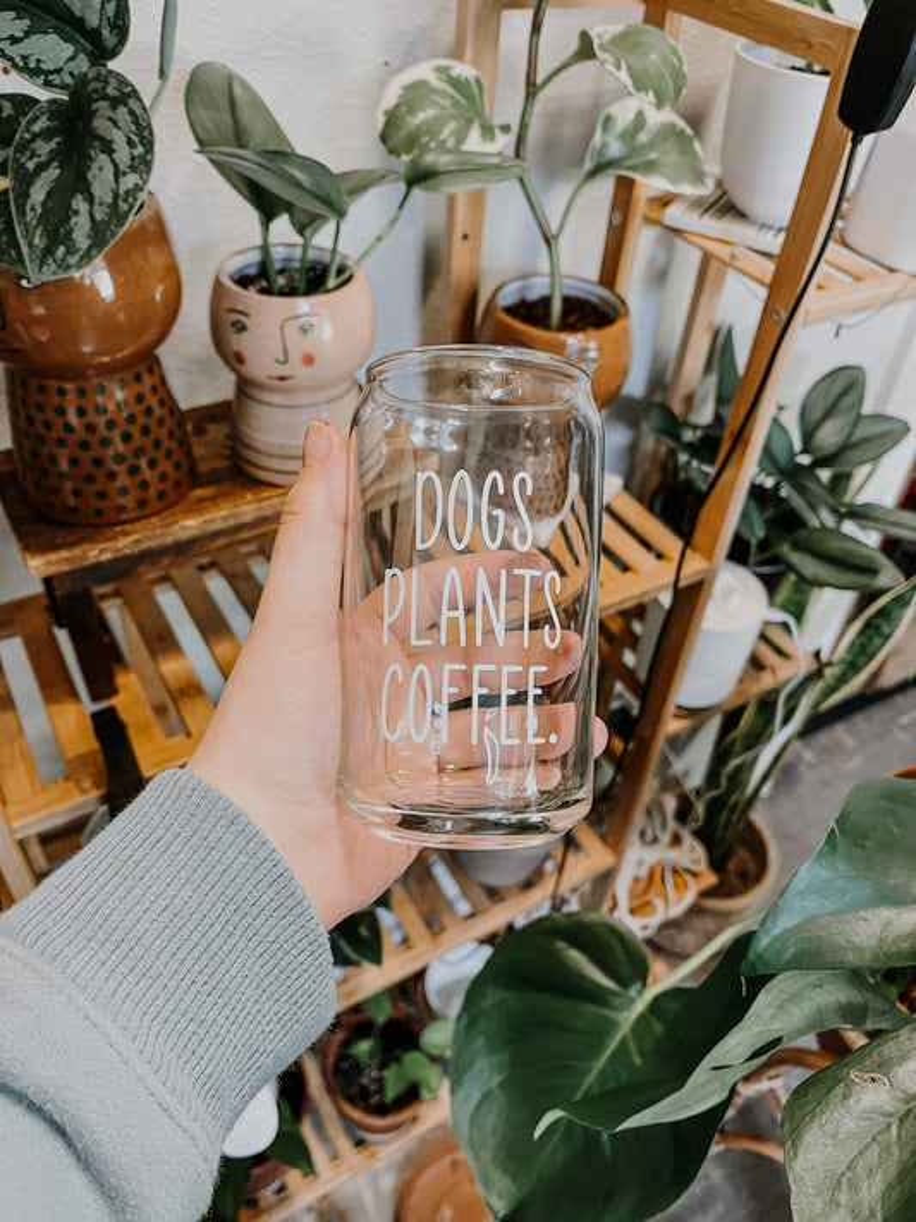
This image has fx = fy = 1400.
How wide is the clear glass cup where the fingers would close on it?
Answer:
0.065 meters
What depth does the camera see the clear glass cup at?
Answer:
0.356 meters
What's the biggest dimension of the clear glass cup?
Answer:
0.130 meters
